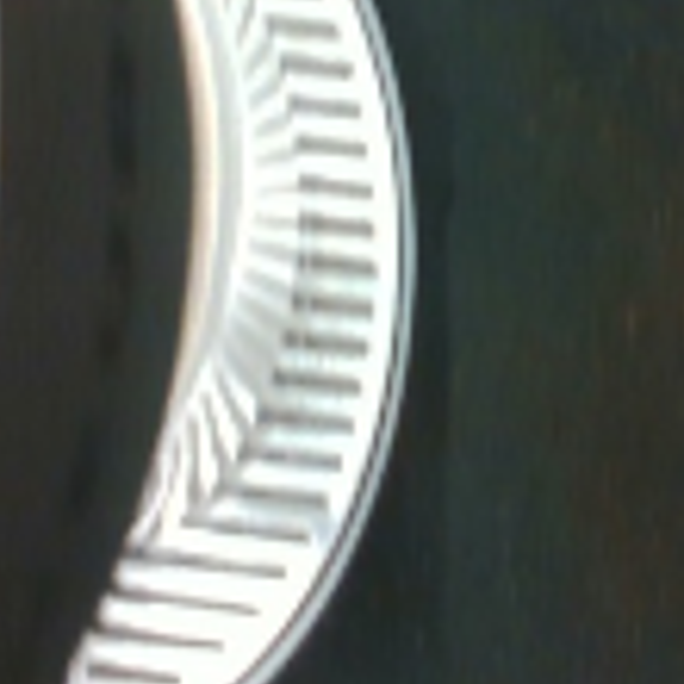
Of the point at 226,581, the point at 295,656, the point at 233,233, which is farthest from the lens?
the point at 295,656

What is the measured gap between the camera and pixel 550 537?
14.18 inches

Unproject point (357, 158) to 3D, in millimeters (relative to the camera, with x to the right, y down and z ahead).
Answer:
(3, -27, 339)

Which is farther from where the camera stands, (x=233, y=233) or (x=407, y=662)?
(x=407, y=662)

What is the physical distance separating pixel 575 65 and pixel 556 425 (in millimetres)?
58

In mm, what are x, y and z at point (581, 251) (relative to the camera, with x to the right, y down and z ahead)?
(57, -14, 360)

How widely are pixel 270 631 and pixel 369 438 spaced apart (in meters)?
0.035

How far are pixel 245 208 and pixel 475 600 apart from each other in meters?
0.089

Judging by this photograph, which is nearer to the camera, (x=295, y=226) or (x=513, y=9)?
(x=295, y=226)

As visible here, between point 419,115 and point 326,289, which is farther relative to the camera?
point 419,115

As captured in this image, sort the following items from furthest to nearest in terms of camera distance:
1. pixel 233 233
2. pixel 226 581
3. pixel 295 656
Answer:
pixel 295 656, pixel 226 581, pixel 233 233

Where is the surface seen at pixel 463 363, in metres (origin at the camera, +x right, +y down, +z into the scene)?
(0.029, 0.004, 0.362)

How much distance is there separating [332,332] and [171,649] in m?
0.058

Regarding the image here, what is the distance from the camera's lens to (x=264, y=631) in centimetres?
34.1

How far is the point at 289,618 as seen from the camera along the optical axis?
1.117 feet

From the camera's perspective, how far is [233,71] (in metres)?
0.323

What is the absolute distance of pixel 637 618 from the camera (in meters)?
0.359

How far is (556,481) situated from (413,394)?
3.7cm

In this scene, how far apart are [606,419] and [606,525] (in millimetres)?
17

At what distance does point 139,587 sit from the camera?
0.343 meters

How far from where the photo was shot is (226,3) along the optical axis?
33.0 cm

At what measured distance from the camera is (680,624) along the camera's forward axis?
0.358 m

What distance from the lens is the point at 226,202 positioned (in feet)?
1.042
